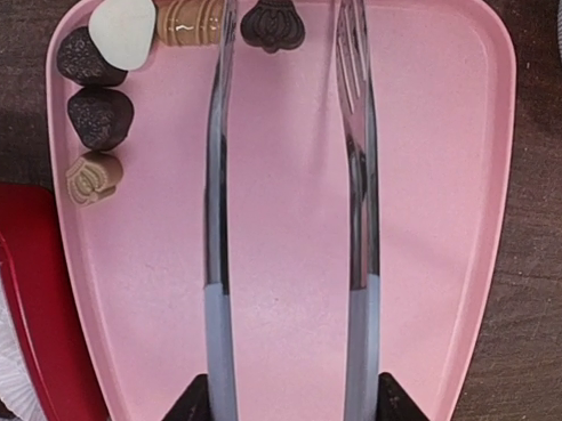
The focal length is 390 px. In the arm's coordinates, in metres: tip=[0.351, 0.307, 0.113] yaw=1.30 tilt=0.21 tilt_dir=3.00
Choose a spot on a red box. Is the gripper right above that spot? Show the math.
Red box: at (14, 216)
Spot straight below the gripper: (297, 256)
Gap right in the image ≈ -0.132 m
Gap up in the image ≈ 0.029 m
Image right, in the arm's axes = (cos(yaw), sin(yaw)) = (cos(1.30), sin(1.30)) = (0.267, 0.964)
Image up, in the arm's axes = (-sin(yaw), cos(yaw)) = (-0.964, 0.267)
Move = gap right × image right + gap up × image up = -0.132 × (0.267, 0.964) + 0.029 × (-0.964, 0.267) = (-0.063, -0.120) m
New position = tip + move = (0.351, 0.307) + (-0.063, -0.120) = (0.288, 0.187) m
Distance to move = √((-0.063)² + (-0.120)²) = 0.136 m
Lined up (within 0.02 m)? 0.136 ≥ 0.02, so no
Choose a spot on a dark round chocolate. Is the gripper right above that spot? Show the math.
Dark round chocolate: at (80, 62)
Spot straight below the gripper: (297, 256)
Gap right in the image ≈ -0.094 m
Gap up in the image ≈ 0.096 m
Image right, in the arm's axes = (cos(yaw), sin(yaw)) = (cos(1.30), sin(1.30)) = (0.267, 0.964)
Image up, in the arm's axes = (-sin(yaw), cos(yaw)) = (-0.964, 0.267)
Move = gap right × image right + gap up × image up = -0.094 × (0.267, 0.964) + 0.096 × (-0.964, 0.267) = (-0.118, -0.065) m
New position = tip + move = (0.351, 0.307) + (-0.118, -0.065) = (0.233, 0.242) m
Distance to move = √((-0.118)² + (-0.065)²) = 0.135 m
Lined up (within 0.02 m)? 0.135 ≥ 0.02, so no
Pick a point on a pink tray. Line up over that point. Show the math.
Pink tray: at (443, 58)
Spot straight below the gripper: (297, 256)
Gap right in the image ≈ 0.069 m
Gap up in the image ≈ 0.095 m
Image right, in the arm's axes = (cos(yaw), sin(yaw)) = (cos(1.30), sin(1.30)) = (0.267, 0.964)
Image up, in the arm's axes = (-sin(yaw), cos(yaw)) = (-0.964, 0.267)
Move = gap right × image right + gap up × image up = 0.069 × (0.267, 0.964) + 0.095 × (-0.964, 0.267) = (-0.073, 0.092) m
New position = tip + move = (0.351, 0.307) + (-0.073, 0.092) = (0.278, 0.399) m
Distance to move = √((-0.073)² + 0.092²) = 0.117 m
Lined up already (within 0.02 m)? 0.117 ≥ 0.02, so no
